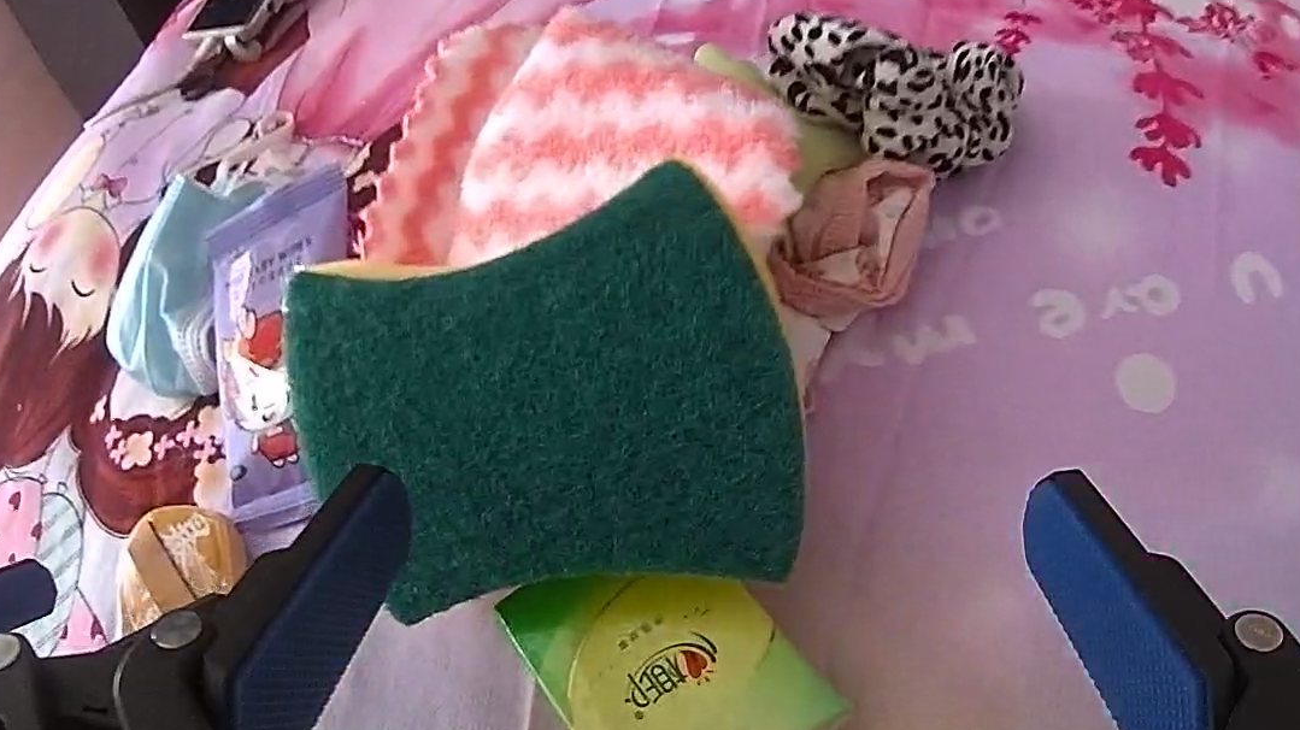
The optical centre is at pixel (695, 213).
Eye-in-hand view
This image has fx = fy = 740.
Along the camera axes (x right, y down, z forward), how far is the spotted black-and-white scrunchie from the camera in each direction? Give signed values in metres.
(0.047, -0.042, 0.184)

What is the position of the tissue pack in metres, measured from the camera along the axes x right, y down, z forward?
(-0.007, 0.082, 0.126)

